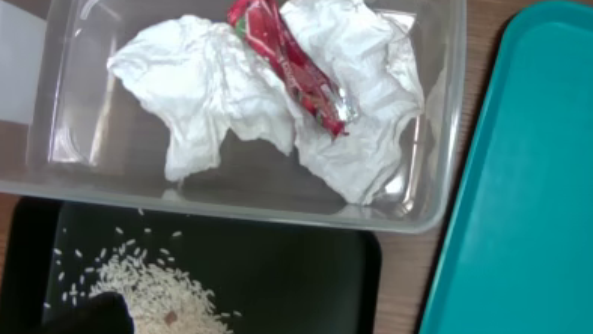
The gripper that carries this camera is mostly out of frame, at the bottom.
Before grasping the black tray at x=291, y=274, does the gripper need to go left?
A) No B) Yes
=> B
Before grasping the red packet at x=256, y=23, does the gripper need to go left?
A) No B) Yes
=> B
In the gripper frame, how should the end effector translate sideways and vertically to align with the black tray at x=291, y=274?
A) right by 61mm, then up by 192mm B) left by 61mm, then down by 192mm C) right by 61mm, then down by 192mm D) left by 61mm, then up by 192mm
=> B
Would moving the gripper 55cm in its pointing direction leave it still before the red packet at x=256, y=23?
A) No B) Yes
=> A
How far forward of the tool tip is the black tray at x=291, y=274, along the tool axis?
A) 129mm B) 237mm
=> B
